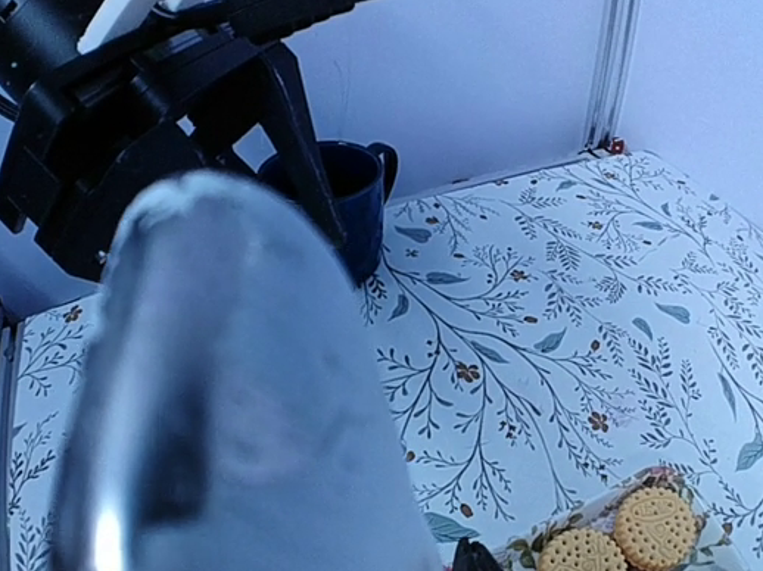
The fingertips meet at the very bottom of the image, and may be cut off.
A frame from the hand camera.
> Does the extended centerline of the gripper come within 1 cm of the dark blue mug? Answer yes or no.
no
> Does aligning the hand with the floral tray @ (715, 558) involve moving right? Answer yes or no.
yes
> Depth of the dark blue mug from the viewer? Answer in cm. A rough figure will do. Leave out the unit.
35
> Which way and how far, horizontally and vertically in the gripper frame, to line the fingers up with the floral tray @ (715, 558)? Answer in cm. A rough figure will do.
right by 19 and down by 12
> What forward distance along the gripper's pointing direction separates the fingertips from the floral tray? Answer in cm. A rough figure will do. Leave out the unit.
6
